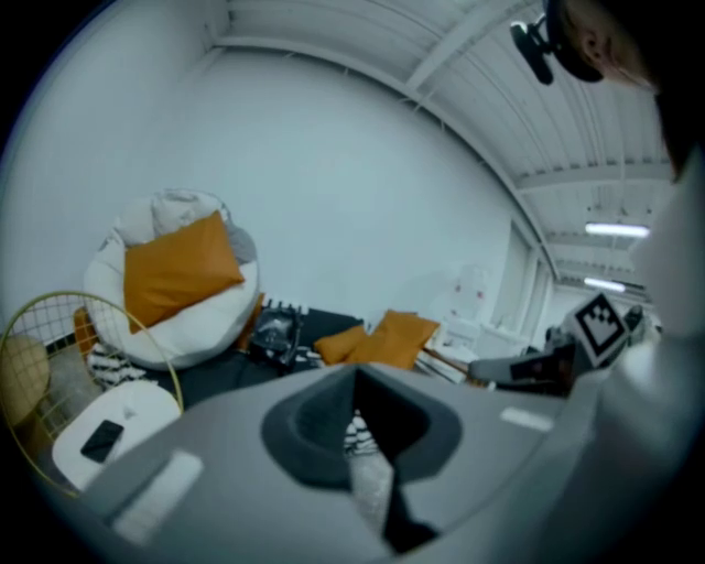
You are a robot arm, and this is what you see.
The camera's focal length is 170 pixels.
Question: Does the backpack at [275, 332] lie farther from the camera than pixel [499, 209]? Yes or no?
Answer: No.

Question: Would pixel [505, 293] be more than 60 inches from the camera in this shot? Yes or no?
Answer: Yes.

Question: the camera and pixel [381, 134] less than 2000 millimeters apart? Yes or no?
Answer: Yes.

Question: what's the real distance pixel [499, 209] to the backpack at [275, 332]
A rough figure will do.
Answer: 289 centimeters.

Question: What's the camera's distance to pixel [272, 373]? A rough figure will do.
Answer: 68 centimeters.

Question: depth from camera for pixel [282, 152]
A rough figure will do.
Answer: 89 centimeters.

